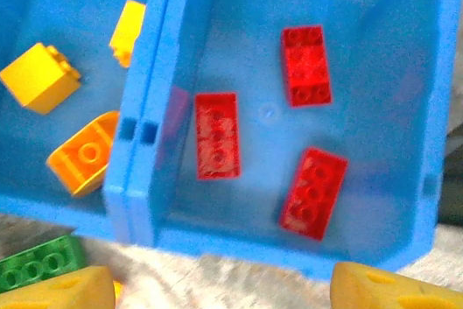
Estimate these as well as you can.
Input: Would a leftward sideways sweep of the gripper, in the camera's view, be the direction that could clip the red bricks?
A) no
B) yes
Output: A
Input: Suppose the picture is rotated 270 degrees counterclockwise. Is the red bricks then in the bottom or top half?
A) bottom
B) top
Output: A
Input: Moving the bin at (141, 129) away from the photo's centre by pulling: which side is the puller on, left or right?
A) right
B) left
Output: B
